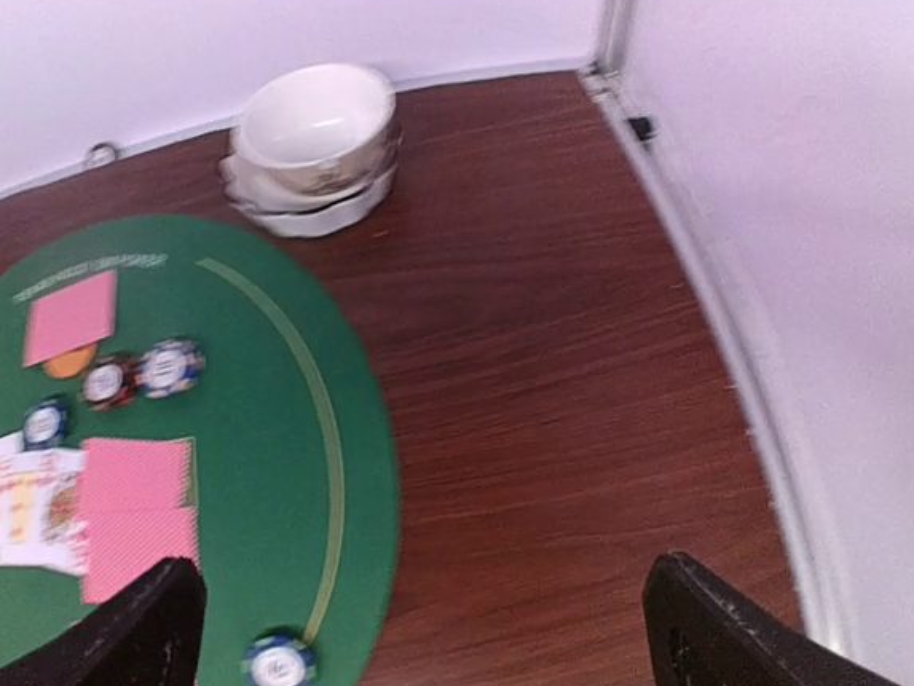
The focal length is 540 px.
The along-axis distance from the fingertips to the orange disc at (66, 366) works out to 0.253 m.
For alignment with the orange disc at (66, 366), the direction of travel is left.
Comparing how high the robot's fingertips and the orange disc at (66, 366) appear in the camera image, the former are lower.
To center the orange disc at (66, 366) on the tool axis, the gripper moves 0.279 m to the left and 0.102 m down.
